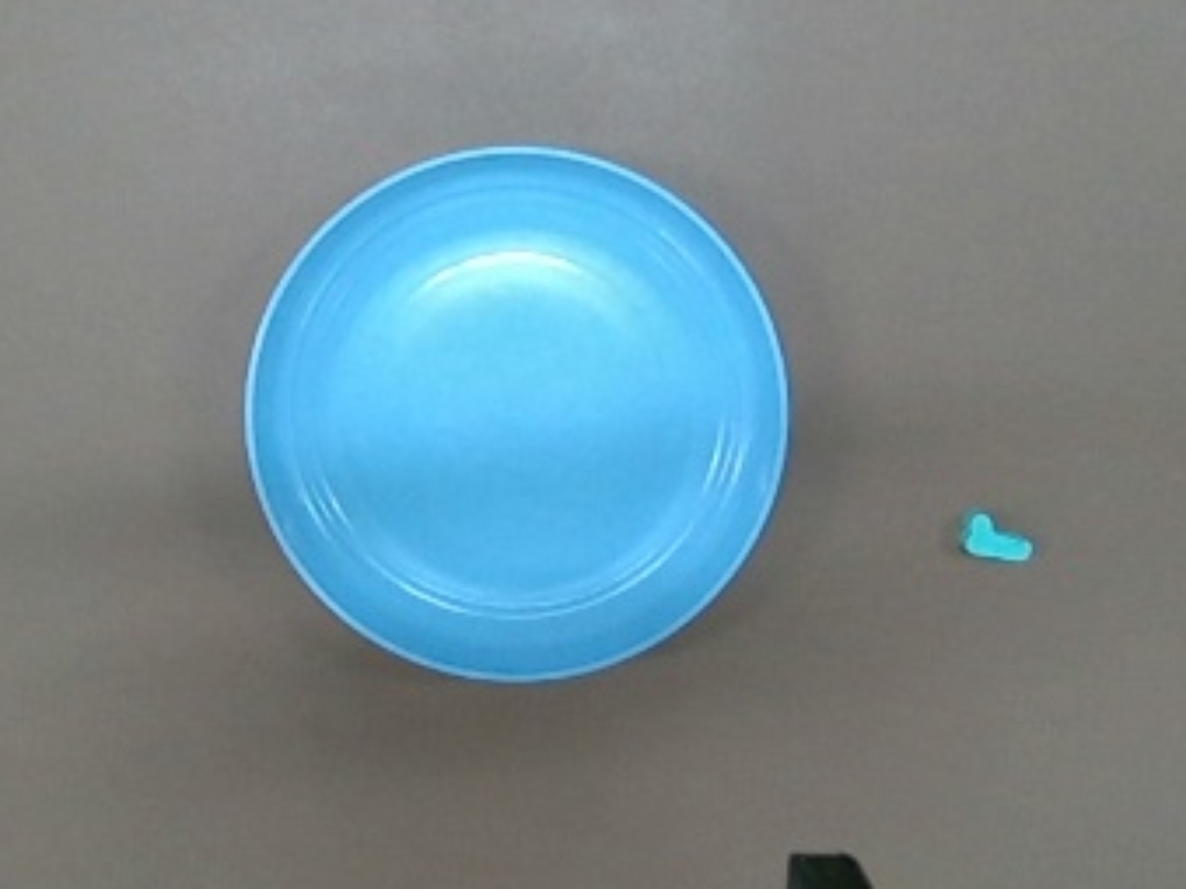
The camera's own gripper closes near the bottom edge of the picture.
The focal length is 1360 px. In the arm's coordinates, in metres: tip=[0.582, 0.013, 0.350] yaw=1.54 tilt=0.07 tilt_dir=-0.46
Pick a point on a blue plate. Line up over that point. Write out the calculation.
Blue plate: pixel (516, 372)
Where the gripper would land: (476, 395)
Offset right in the image ~ 0.016 m
Offset up in the image ~ 0.008 m
Image right, in the arm's axes = (cos(yaw), sin(yaw)) = (cos(1.54), sin(1.54)) = (0.031, 1.000)
Image up, in the arm's axes = (-sin(yaw), cos(yaw)) = (-1.000, 0.031)
Move = offset right * image right + offset up * image up = 0.016 * (0.031, 1.000) + 0.008 * (-1.000, 0.031) = (-0.008, 0.016) m
Target = tip + move = (0.582, 0.013) + (-0.008, 0.016) = (0.574, 0.029) m
Length of the move = sqrt((-0.008)**2 + 0.016**2) = 0.018 m
Lined up before the move (within 0.02 m)? 0.018 < 0.02, so yes
